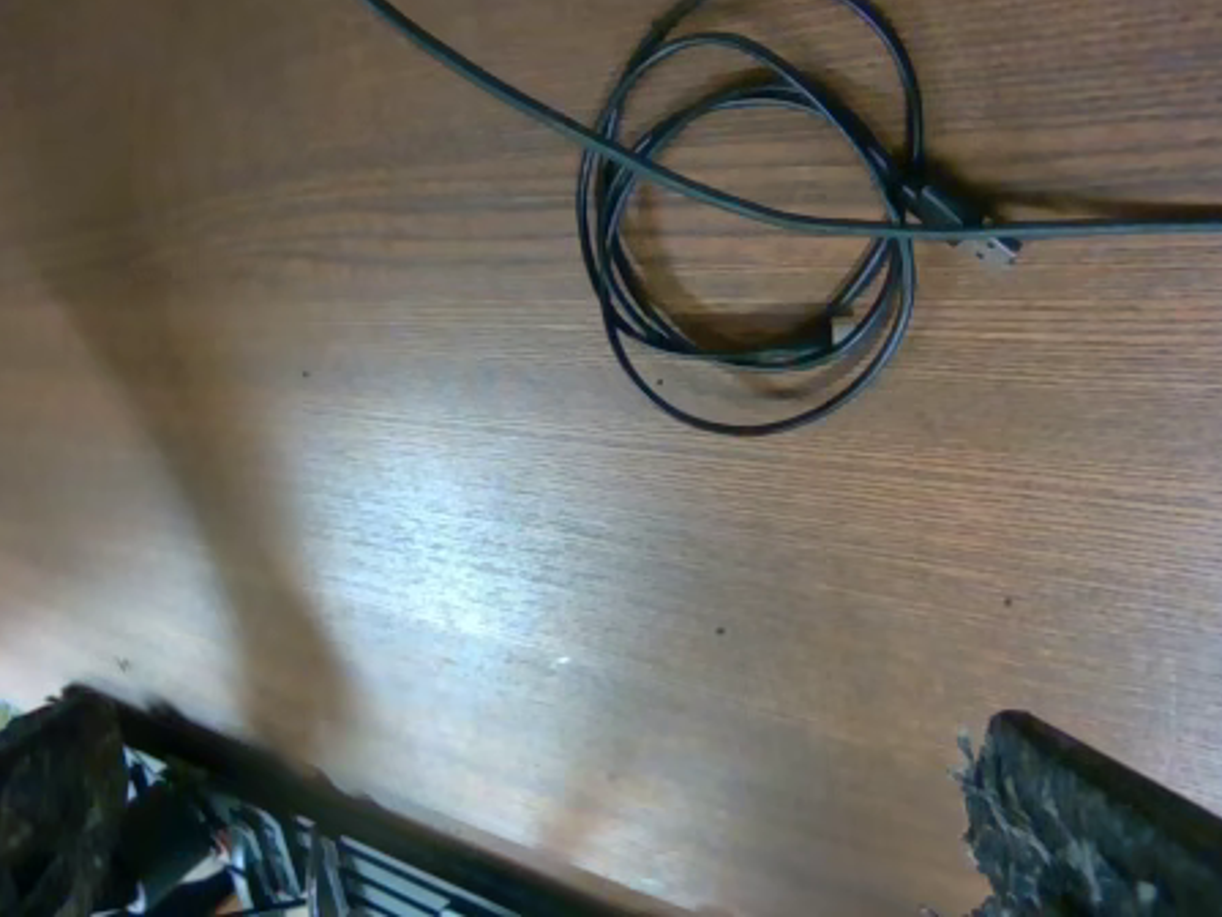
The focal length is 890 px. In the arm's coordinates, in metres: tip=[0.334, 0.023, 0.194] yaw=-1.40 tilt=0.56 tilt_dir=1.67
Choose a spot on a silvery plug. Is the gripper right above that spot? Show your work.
Silvery plug: at (996, 246)
Where the gripper would land: (935, 319)
Gap right in the picture: about 0.013 m
Gap up in the picture: about 0.023 m
Picture right, in the arm's axes = (cos(yaw), sin(yaw)) = (cos(-1.40), sin(-1.40)) = (0.170, -0.985)
Picture up, in the arm's axes = (-sin(yaw), cos(yaw)) = (0.985, 0.170)
Move = gap right * picture right + gap up * picture up = 0.013 * (0.170, -0.985) + 0.023 * (0.985, 0.170) = (0.025, -0.009) m
New position = tip + move = (0.334, 0.023) + (0.025, -0.009) = (0.359, 0.014) m
Length of the move = sqrt(0.025^2 + (-0.009)^2) = 0.027 m
Lined up (within 0.02 m)? 0.027 >= 0.02, so no
